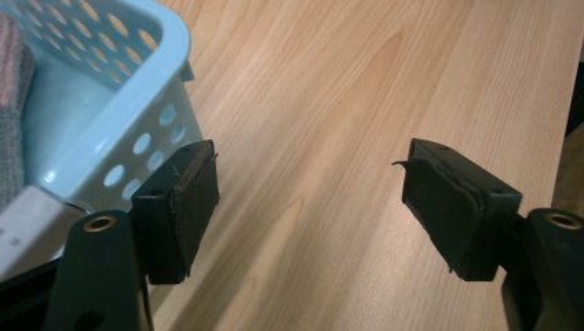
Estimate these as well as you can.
Prompt: Estimate the distance from the camera to the point at (59, 88).
A. 181 mm
B. 89 mm
C. 371 mm
Response: A

Prompt: Estimate the camera's range to the point at (265, 73).
A. 125 mm
B. 195 mm
C. 80 mm
Response: B

Prompt: For this image, is the point at (54, 31) less than 90 mm away from the camera?
A. No
B. Yes
Response: A

Prompt: How far away does the point at (470, 54) sit from the point where this was shot?
A. 296 mm
B. 210 mm
C. 148 mm
D. 105 mm
Response: B

Prompt: The point at (51, 199): more than 60 mm from the lens or not?
A. No
B. Yes
Response: B

Prompt: Give me the range from the camera to the point at (230, 309).
A. 65 mm
B. 138 mm
C. 293 mm
D. 31 mm
Response: B

